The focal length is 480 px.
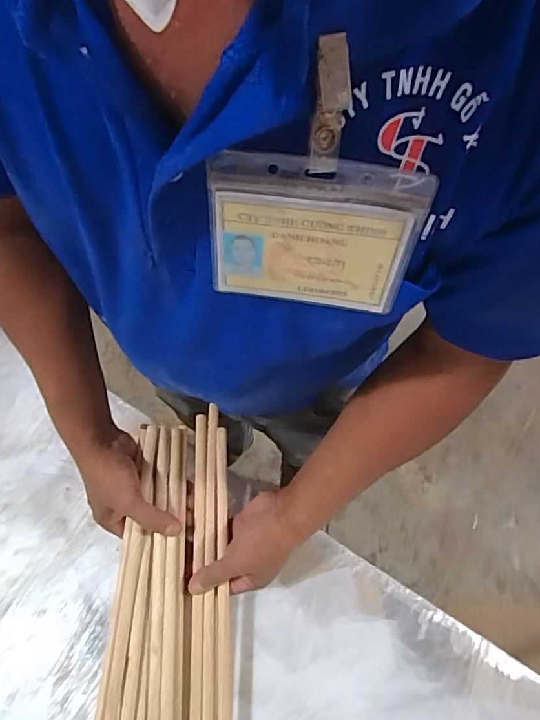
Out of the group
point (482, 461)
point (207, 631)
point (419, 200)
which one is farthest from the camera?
point (482, 461)

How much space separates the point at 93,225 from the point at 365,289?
0.16 metres

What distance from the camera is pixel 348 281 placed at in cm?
25.0

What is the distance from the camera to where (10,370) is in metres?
0.66

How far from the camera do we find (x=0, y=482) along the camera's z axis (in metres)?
0.59

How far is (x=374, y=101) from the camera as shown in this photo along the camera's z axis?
186mm

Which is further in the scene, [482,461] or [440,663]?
[482,461]

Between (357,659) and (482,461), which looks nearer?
(357,659)

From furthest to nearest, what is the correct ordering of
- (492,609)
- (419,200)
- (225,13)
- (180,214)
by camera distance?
(492,609), (180,214), (419,200), (225,13)

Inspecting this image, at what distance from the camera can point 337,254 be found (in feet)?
0.78

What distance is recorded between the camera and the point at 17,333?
1.478ft

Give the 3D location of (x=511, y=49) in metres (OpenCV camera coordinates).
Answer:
(0.085, -0.109, 0.173)

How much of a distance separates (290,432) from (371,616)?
24.8cm

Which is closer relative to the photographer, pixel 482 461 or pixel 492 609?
pixel 492 609

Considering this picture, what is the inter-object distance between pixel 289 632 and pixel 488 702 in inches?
8.76

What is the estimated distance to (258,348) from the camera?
13.28 inches

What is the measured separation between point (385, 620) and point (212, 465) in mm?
264

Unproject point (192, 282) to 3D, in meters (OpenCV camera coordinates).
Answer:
(-0.046, -0.046, 0.288)

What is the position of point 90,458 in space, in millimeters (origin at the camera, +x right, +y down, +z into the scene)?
(-182, 100, 481)

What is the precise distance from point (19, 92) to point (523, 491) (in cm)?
149.4

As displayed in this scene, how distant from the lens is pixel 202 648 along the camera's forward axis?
48.6 centimetres

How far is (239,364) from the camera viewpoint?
0.36 metres

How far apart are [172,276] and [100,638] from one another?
1.436ft
